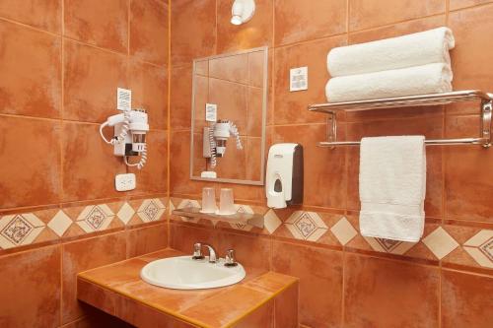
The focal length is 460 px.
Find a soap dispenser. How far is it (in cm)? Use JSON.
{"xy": [284, 175], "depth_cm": 168.3}
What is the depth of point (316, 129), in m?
1.69
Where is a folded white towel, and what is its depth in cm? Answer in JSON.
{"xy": [392, 53], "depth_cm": 140.6}
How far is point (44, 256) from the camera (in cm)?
168.5
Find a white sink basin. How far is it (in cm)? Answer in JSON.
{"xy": [190, 273], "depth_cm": 188.5}
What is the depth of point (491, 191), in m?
1.40
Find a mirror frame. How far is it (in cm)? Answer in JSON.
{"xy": [263, 117], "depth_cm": 181.4}
